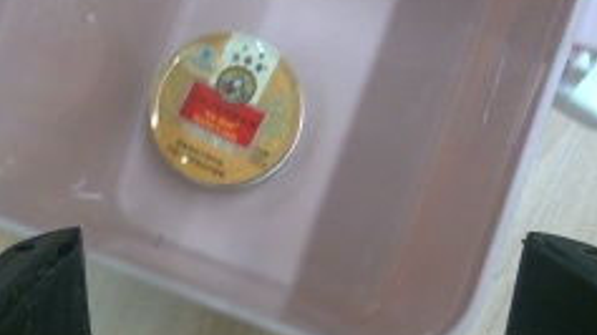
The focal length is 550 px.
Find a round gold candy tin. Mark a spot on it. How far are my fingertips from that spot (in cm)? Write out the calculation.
Where the fingertips would meet: at (296, 281), depth ~ 11.4 cm
Round gold candy tin: at (225, 112), depth ~ 26.0 cm
Ahead = object depth - fingertip depth = 26.0 - 11.4 = 14.6 cm
Right of the fingertips ~ -2.1 cm
Down from the fingertips ~ -7.1 cm
Straight-line distance = sqrt(ahead**2 + right**2 + down**2) = sqrt(14.6**2 + (-2.1)**2 + (-7.1)**2) = 16.4 cm
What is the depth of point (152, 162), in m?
0.27
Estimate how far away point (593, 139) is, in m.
0.25
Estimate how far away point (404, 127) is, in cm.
26.0
